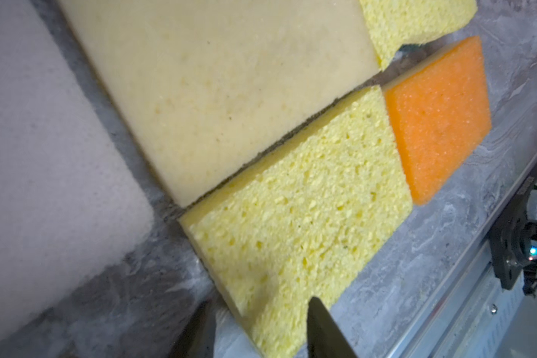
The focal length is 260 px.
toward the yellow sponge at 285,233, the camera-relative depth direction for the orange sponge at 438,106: closer
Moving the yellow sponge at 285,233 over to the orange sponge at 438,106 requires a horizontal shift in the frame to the right.
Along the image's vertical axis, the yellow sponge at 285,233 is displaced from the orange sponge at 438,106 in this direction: down.
